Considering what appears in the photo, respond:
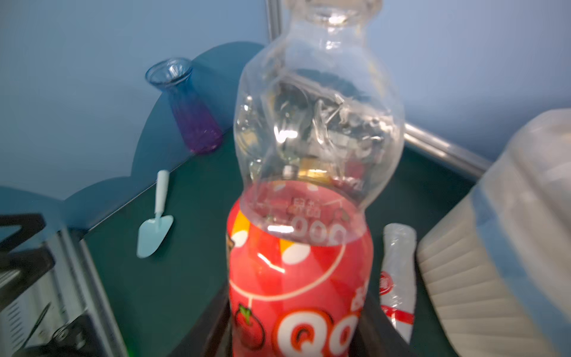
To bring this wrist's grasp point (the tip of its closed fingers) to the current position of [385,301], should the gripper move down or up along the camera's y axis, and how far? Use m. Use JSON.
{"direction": "down", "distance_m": 0.161}

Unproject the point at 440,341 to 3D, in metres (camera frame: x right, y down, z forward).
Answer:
(0.254, 0.272, 0.331)

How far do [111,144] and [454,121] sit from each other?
30.48 inches

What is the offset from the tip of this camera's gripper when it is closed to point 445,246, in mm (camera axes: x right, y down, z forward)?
(262, 73, 234)

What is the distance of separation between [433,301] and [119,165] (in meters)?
0.713

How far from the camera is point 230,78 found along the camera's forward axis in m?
0.580

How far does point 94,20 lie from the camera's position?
35.1 cm

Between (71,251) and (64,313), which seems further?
(71,251)

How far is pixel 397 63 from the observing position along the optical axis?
453 mm

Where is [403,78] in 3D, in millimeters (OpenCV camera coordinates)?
(271, -190, 464)

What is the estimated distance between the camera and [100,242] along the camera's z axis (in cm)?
45.6

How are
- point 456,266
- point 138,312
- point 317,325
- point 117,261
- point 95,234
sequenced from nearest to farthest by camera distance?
1. point 317,325
2. point 456,266
3. point 138,312
4. point 117,261
5. point 95,234

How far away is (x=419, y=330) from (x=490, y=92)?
0.424 metres

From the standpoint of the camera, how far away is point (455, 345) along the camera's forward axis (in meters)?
0.317

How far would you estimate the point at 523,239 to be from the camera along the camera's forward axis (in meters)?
0.201

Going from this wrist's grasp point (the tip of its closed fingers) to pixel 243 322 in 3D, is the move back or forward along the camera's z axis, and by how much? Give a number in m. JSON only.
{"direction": "back", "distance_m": 0.034}

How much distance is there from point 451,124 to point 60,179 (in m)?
0.862

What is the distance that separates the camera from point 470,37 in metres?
0.350

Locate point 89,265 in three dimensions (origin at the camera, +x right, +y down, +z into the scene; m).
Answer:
(-0.424, 0.199, 0.427)

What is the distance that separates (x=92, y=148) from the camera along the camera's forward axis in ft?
1.418

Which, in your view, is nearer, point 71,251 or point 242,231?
point 242,231

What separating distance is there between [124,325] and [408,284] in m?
0.510

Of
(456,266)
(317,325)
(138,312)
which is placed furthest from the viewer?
(138,312)

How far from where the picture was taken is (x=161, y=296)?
0.389 m

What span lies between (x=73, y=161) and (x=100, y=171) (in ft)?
0.165

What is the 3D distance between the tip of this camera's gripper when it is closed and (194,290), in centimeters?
39.0
